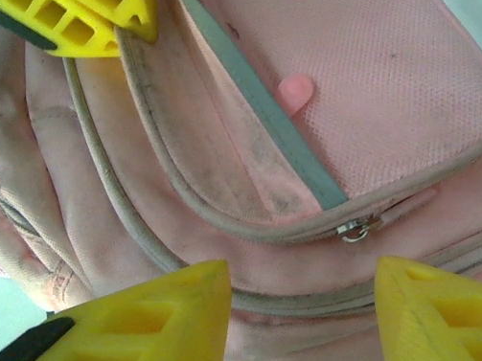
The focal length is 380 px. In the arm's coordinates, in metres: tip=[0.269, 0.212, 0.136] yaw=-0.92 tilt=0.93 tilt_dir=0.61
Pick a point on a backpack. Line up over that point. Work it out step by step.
Backpack: pixel (361, 88)
Where the gripper would land: (293, 292)
Gap right in the image ≈ 0.030 m
Gap up in the image ≈ 0.079 m
Image right, in the arm's axes = (cos(yaw), sin(yaw)) = (cos(-0.92), sin(-0.92)) = (0.606, -0.796)
Image up, in the arm's axes = (-sin(yaw), cos(yaw)) = (0.796, 0.606)
Move = gap right · image right + gap up · image up = 0.030 · (0.606, -0.796) + 0.079 · (0.796, 0.606) = (0.081, 0.024) m
Goal = tip + move = (0.269, 0.212) + (0.081, 0.024) = (0.350, 0.236) m
Distance to move = √(0.081² + 0.024²) = 0.084 m
Already lined up (within 0.02 m)? 0.084 ≥ 0.02, so no
